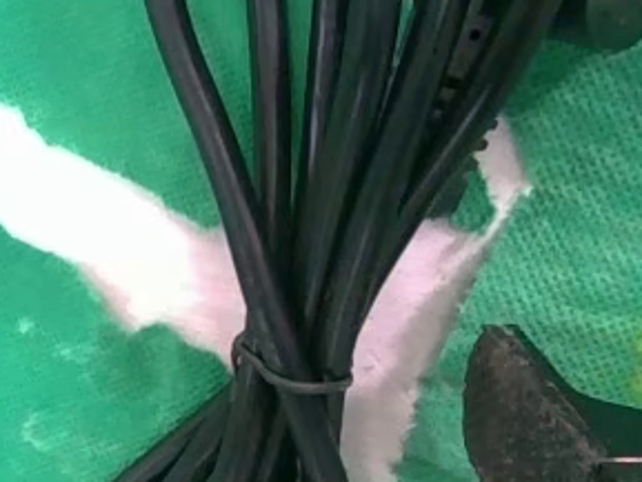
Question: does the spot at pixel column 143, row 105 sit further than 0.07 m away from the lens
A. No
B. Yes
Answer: B. Yes

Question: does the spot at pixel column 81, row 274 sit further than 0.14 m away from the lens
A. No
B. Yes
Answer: B. Yes

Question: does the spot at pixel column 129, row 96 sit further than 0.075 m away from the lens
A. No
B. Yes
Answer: B. Yes

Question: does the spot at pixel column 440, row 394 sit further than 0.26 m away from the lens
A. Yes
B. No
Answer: B. No

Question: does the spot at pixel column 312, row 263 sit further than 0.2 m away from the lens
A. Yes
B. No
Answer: B. No

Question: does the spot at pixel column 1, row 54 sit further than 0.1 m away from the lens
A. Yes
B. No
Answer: A. Yes

